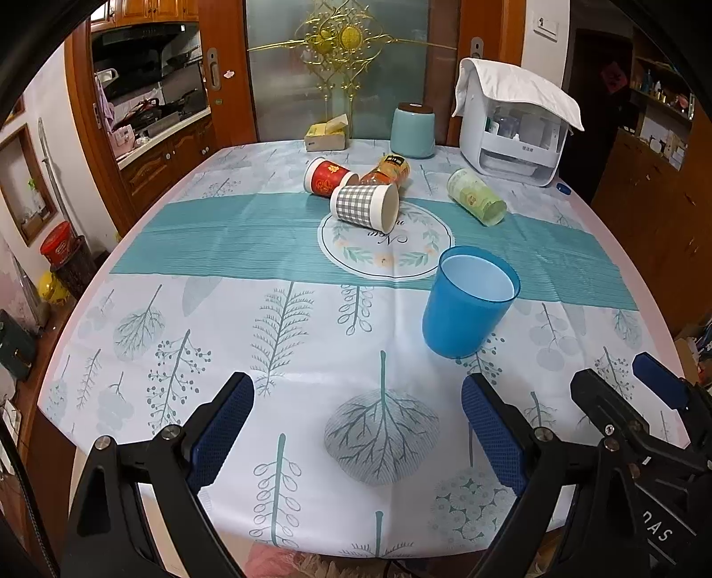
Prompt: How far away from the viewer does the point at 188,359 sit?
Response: 25.7 cm

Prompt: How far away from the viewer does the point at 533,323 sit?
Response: 29.0 cm

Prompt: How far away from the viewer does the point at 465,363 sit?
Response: 25.9 cm

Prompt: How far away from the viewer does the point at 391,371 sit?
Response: 25.5 cm

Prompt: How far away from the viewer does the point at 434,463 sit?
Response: 19.7 cm

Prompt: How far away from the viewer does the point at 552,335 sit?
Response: 27.8 cm

